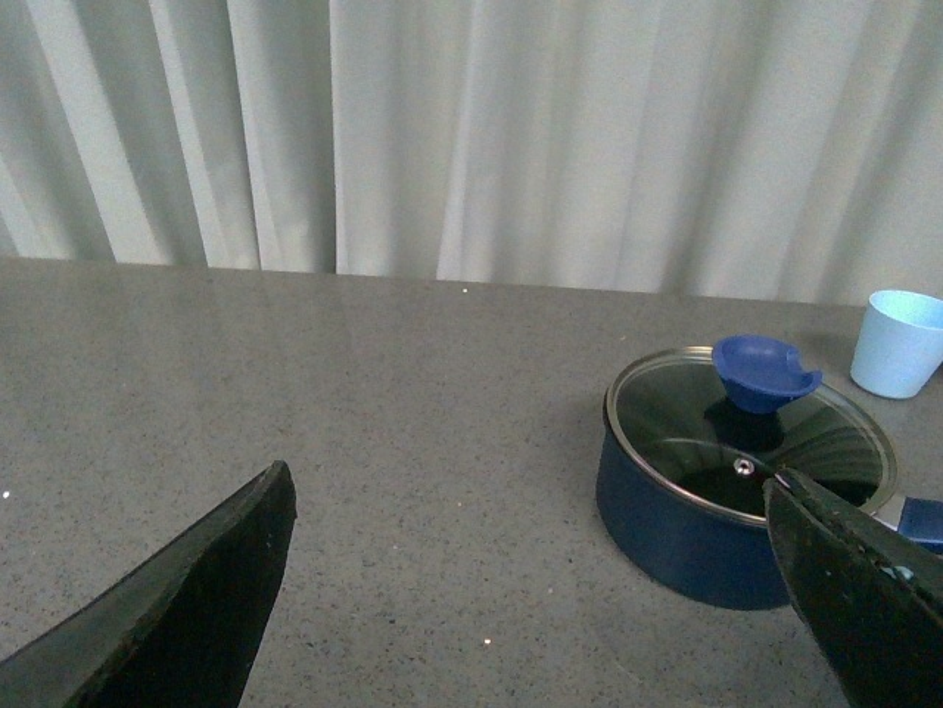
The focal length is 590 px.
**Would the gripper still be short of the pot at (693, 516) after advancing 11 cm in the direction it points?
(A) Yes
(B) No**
A

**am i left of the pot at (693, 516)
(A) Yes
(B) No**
A

